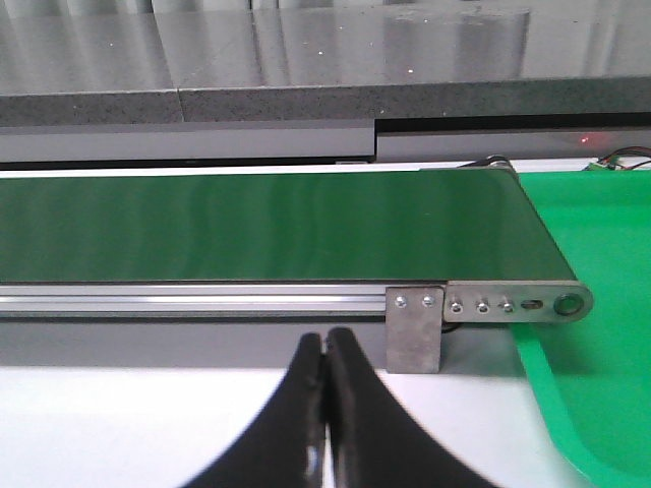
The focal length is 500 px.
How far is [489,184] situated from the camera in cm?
38.5

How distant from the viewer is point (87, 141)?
1.988 feet

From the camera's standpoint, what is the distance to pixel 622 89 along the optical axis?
1.720ft

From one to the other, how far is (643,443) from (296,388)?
0.27 metres

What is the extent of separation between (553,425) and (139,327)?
10.96 inches

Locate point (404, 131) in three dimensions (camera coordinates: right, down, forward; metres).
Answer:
(0.096, -0.118, 0.589)

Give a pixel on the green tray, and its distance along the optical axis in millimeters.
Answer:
[601,304], 361 millimeters

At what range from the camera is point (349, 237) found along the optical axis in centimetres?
33.1

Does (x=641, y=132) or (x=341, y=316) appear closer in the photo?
(x=341, y=316)

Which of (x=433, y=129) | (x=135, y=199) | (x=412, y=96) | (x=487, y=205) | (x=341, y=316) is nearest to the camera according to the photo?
(x=341, y=316)

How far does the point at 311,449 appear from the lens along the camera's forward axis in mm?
69

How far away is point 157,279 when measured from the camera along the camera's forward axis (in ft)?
0.99

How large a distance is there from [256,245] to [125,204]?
0.13 metres

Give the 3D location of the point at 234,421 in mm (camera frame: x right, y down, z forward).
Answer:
(-52, 111, 297)

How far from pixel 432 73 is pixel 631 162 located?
238 millimetres

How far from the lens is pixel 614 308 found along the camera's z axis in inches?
14.03

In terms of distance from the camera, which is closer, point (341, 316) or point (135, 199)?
point (341, 316)

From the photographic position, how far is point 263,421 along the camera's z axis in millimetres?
77
